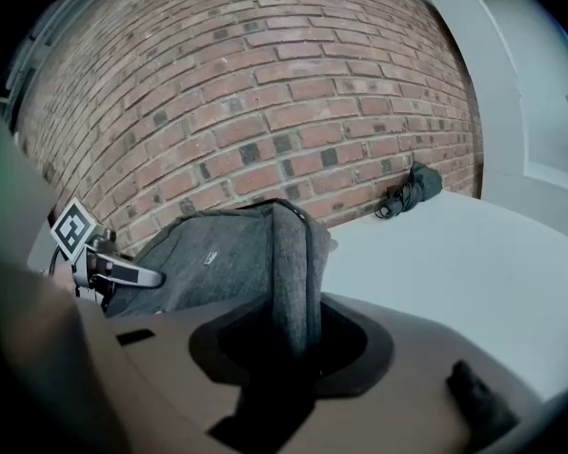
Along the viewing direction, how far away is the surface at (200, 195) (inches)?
12.6 inches
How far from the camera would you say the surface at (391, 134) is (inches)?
12.1 inches
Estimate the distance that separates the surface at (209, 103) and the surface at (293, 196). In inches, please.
11.8 inches
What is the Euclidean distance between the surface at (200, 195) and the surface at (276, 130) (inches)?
9.2 inches
